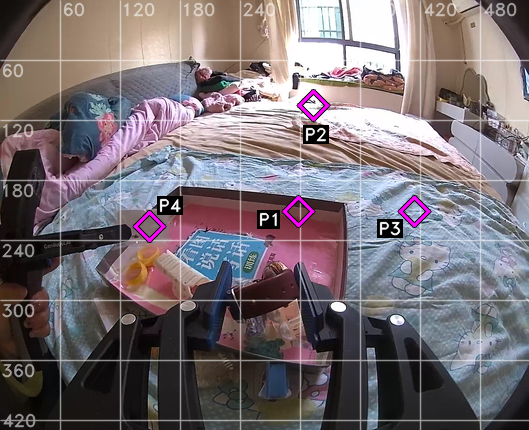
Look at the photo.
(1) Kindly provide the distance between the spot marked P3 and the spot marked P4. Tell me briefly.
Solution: The distance is about 41.7 cm.
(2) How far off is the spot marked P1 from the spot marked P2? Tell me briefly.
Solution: Just about 120.0 cm.
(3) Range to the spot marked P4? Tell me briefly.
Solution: About 20.4 cm from the camera.
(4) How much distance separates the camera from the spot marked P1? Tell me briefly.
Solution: Estimated at 31.4 cm.
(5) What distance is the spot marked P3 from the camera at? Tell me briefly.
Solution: Roughly 29.8 cm.
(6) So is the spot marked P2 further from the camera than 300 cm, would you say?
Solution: No.
